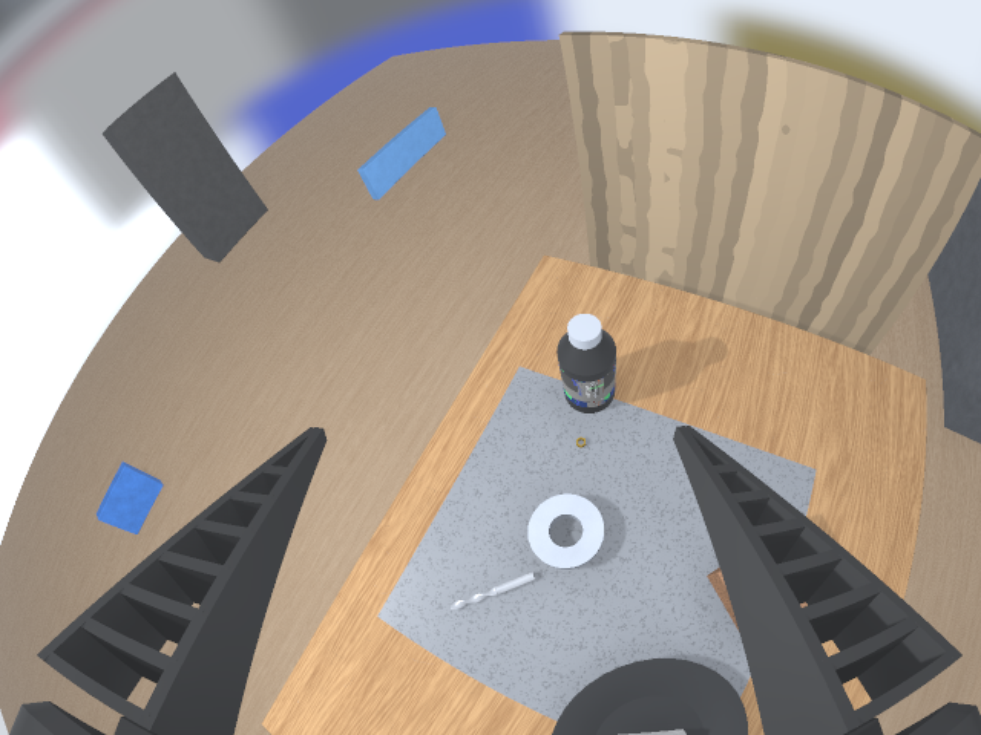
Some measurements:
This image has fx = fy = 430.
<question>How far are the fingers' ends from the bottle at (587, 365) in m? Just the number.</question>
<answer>0.264</answer>
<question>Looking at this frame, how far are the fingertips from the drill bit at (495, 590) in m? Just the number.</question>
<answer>0.307</answer>
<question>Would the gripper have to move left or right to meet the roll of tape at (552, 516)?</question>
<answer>right</answer>
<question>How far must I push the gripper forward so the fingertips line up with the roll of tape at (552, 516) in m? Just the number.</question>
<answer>0.165</answer>
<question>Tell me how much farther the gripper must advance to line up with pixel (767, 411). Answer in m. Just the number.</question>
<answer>0.226</answer>
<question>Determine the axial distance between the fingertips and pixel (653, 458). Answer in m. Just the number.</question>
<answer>0.210</answer>
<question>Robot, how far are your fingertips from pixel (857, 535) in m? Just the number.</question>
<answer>0.435</answer>
